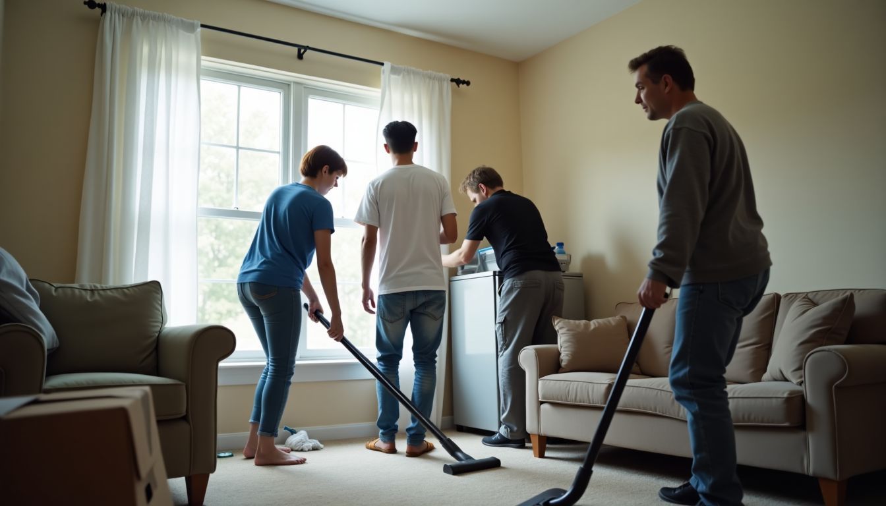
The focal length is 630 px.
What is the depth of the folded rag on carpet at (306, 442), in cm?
337.0
